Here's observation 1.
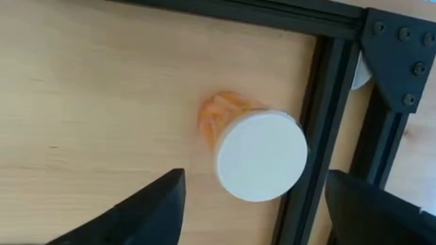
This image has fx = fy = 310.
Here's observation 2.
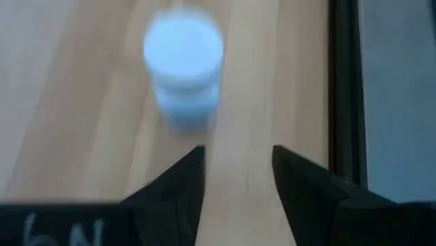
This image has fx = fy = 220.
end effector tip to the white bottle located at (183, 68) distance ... 5.2 cm
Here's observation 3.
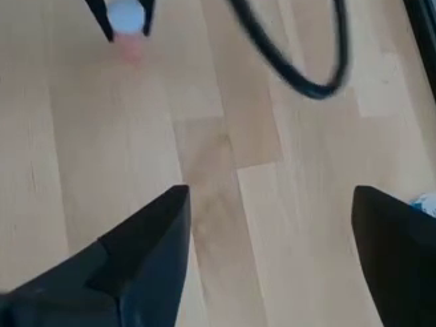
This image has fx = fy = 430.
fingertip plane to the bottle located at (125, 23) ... 21.3 cm
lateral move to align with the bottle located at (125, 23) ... 8.3 cm left
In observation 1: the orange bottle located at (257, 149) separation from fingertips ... 3.2 cm
